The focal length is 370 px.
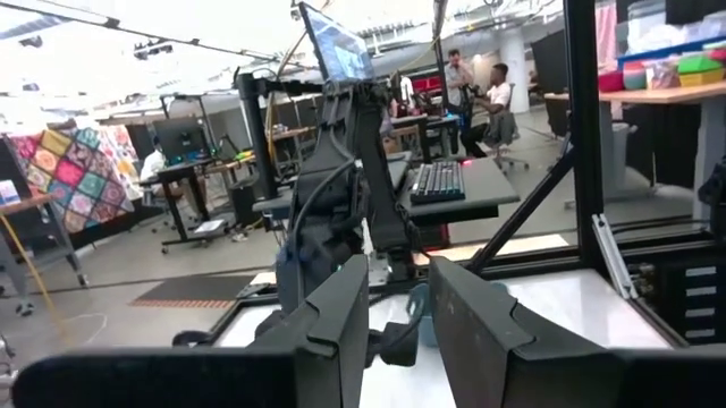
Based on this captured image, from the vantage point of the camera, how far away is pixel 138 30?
3.777m

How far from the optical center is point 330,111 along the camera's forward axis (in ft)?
1.612

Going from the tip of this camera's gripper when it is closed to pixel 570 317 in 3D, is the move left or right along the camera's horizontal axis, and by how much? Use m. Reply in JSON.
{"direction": "right", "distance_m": 0.303}

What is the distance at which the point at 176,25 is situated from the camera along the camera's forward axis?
4.082 metres

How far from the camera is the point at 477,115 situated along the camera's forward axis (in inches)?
172.80

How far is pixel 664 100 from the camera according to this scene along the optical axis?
1.746 metres

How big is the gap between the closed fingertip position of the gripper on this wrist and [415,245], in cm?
64.0

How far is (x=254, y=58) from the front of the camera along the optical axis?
17.101 ft

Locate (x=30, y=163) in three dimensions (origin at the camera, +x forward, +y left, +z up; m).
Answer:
(4.703, 4.350, 0.565)

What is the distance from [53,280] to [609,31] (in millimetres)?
6238

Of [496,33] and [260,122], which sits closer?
[260,122]

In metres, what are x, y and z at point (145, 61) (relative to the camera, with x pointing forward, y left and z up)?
(4.900, 2.969, 1.964)

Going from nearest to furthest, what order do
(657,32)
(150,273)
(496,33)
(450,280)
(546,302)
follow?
(450,280), (546,302), (657,32), (150,273), (496,33)

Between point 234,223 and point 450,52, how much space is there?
140.13 inches

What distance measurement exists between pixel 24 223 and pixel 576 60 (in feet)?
16.012

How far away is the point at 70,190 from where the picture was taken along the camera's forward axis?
5010 millimetres

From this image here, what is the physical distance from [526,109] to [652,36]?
292.9cm

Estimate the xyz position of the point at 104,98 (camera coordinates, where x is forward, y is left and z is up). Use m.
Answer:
(4.962, 3.567, 1.495)

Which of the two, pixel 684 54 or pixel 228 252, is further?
pixel 228 252

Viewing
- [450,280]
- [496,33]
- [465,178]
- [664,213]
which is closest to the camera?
[450,280]

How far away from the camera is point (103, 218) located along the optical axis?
5347 mm

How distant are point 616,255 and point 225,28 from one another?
16.525 feet

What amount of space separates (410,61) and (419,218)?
170.49 inches

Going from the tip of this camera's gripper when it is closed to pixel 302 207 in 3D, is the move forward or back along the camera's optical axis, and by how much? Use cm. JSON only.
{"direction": "forward", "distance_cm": 28.4}

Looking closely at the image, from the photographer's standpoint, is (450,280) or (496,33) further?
(496,33)

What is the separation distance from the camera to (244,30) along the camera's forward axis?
4.691 m

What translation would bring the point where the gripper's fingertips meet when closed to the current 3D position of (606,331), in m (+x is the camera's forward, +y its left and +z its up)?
(0.407, -0.331, -0.157)
